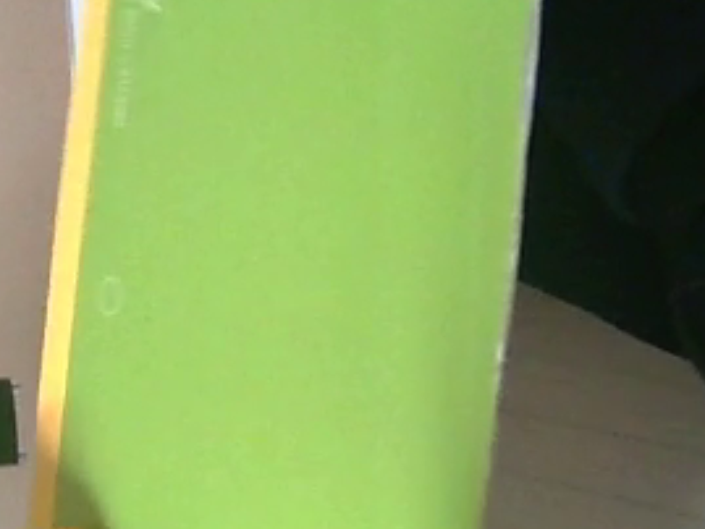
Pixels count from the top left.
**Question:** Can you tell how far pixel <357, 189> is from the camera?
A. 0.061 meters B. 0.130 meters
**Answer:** B.

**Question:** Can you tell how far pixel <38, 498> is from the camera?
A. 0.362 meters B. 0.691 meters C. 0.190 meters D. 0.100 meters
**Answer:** C.

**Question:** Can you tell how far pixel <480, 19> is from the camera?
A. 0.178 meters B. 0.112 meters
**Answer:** B.

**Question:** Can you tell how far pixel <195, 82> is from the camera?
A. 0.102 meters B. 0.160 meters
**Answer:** B.

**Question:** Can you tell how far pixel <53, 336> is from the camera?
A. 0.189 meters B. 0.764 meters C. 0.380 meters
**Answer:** A.

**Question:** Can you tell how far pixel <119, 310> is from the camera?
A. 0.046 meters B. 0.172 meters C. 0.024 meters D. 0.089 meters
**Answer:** B.

